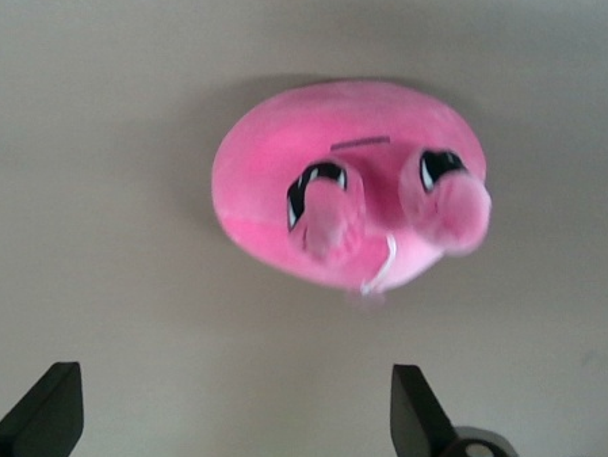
[INFO] pink toy position in the image: x=354, y=185
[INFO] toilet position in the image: can't see any toilet
